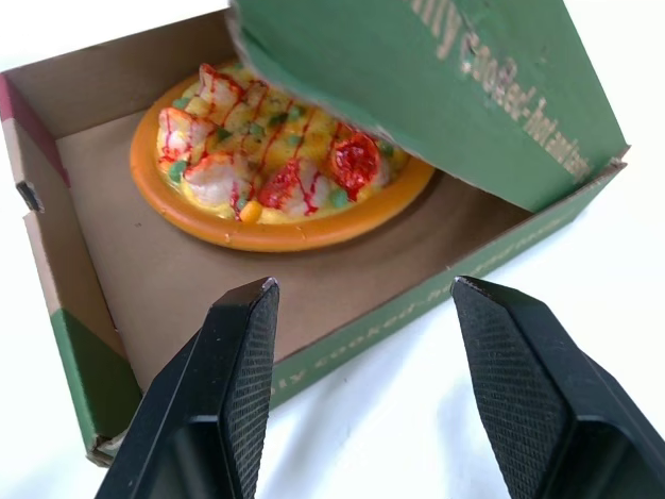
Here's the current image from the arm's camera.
Measure how much further back point <267, 161> is relative to point <547, 129>.
Answer:
That's about 7.0 centimetres.
Give the depth of the pizza at <277, 171> relative to the camera.
Answer:
Looks like 20.0 centimetres.
Point <547, 129> from the pizza at <277, 171>, distance?
Answer:
roughly 11.6 centimetres
Depth of point <104, 77> from the viewer?
Answer:
Looks like 24.8 centimetres.
the depth at point <268, 392>?
Answer:
Its depth is about 9.1 centimetres.
What is the true 3D distance from point <405, 337> to point <104, 77>?
Answer:
It's about 23.0 centimetres.
From the camera's point of view, is point <130, 49> more than 60 centimetres away?
Answer:
No
